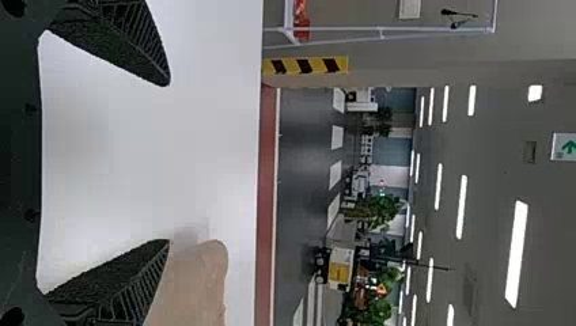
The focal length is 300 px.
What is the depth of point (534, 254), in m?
3.127
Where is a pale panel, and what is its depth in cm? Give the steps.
Location: (564, 146)
Endpoints: (563, 133), (563, 160)
Apparent span = 160 − 133 = 27 px
Actual span ≈ 22.4 cm
Depth = focal length × actual span / apparent span = 300 × 22.4 / 27 = 248.9 cm
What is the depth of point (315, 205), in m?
5.479
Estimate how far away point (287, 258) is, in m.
3.942
